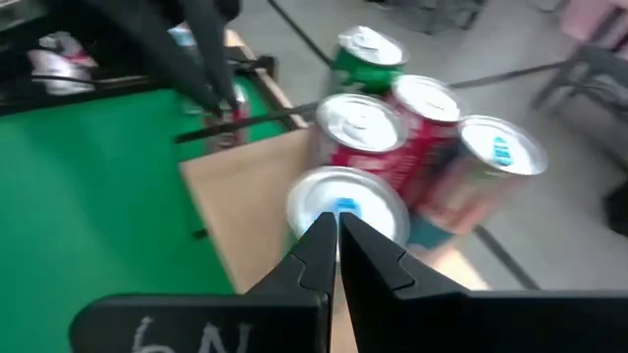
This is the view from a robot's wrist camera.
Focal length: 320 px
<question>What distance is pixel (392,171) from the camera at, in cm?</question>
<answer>20.7 centimeters.</answer>
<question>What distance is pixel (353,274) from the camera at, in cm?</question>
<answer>8.3 centimeters.</answer>
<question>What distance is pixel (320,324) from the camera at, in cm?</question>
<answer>3.7 centimeters.</answer>
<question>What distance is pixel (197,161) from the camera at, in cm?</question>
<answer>31.3 centimeters.</answer>
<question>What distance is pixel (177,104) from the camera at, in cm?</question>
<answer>54.3 centimeters.</answer>
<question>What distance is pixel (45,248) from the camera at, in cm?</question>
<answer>37.3 centimeters.</answer>
